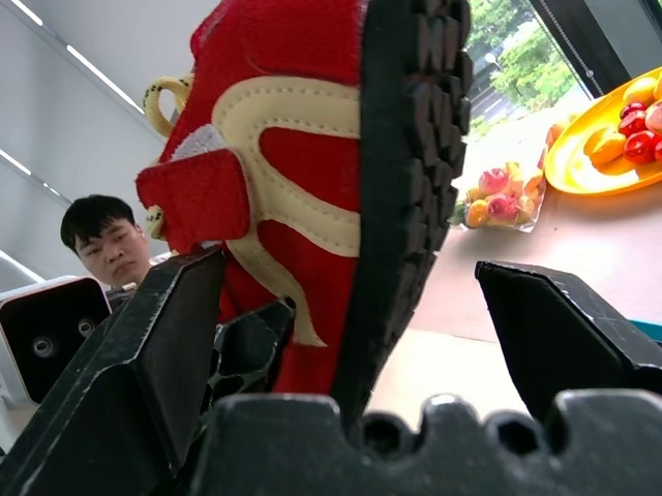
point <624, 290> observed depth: 12.8 in
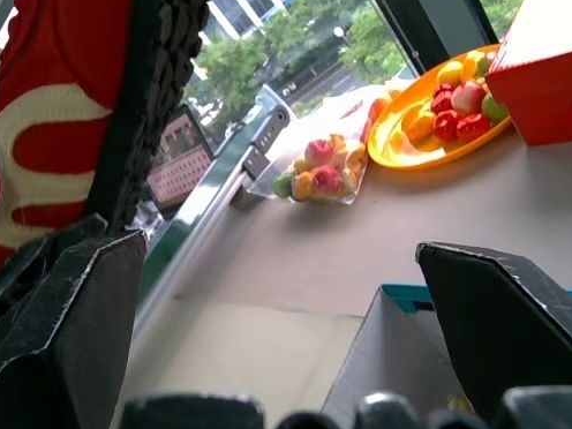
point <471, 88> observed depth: 18.6 in
